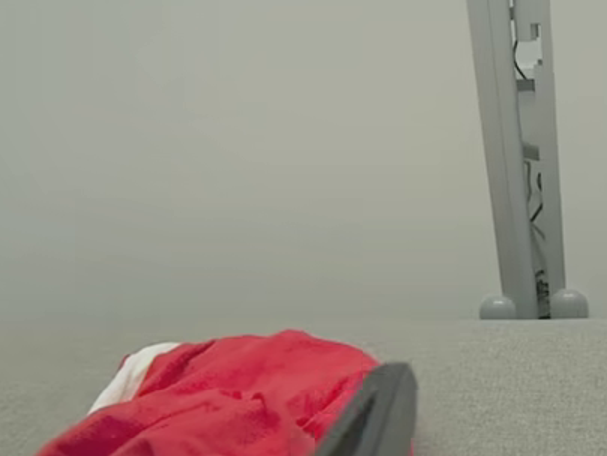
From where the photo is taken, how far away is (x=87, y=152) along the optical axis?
0.849 meters

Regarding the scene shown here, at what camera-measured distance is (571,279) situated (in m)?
0.726

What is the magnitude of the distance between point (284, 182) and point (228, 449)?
574mm

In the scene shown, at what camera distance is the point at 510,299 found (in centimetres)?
75.1

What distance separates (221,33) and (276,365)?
0.484m

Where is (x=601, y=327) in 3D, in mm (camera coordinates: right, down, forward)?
(172, 57, 413)

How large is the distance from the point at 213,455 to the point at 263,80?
0.572m

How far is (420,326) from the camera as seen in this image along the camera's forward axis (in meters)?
0.464

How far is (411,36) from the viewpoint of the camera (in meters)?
0.686

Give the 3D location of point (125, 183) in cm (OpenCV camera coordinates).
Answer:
(-16.9, -4.1, 84.8)

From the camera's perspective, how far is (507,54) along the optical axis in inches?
26.18

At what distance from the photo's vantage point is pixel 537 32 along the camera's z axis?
0.651 meters

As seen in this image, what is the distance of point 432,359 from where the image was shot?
0.409 meters

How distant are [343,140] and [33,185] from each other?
0.336 m

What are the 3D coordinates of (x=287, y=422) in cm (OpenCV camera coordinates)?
(-0.5, 5.8, 22.8)

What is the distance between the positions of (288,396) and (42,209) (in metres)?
0.664

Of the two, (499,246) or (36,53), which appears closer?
(499,246)

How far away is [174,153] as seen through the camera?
2.676 feet

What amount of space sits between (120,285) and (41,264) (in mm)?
87
